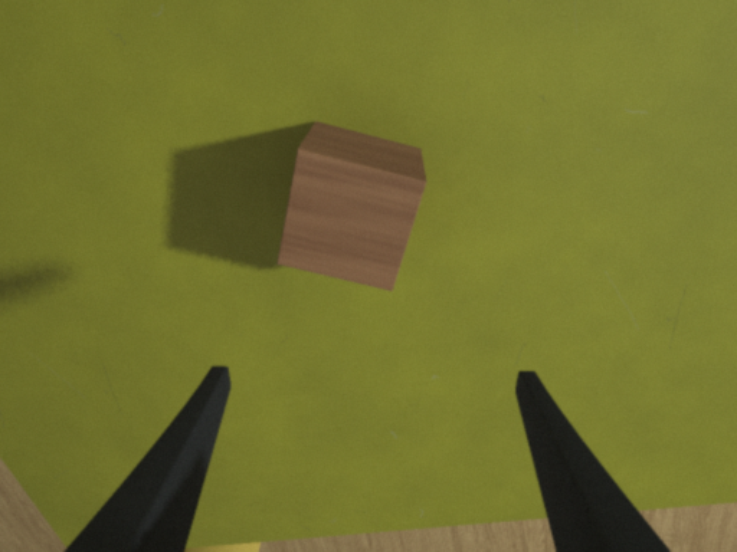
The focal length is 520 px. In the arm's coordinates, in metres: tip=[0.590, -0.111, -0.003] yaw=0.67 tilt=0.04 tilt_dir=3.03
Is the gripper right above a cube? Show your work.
Cube: at (351, 206)
Where the gripper would land: (381, 225)
Offset right in the picture: about -0.012 m
Offset up in the picture: about 0.007 m
Picture right, in the arm's axes = (cos(yaw), sin(yaw)) = (cos(0.67), sin(0.67)) = (0.784, 0.621)
Picture up, in the arm's axes = (-sin(yaw), cos(yaw)) = (-0.621, 0.784)
Move = offset right * picture right + offset up * picture up = -0.012 * (0.784, 0.621) + 0.007 * (-0.621, 0.784) = (-0.014, -0.002) m
Goal = tip + move = (0.590, -0.111) + (-0.014, -0.002) = (0.576, -0.113) m
Length of the move = sqrt((-0.014)^2 + (-0.002)^2) = 0.014 m
Lined up (within 0.02 m)? 0.014 < 0.02, so yes
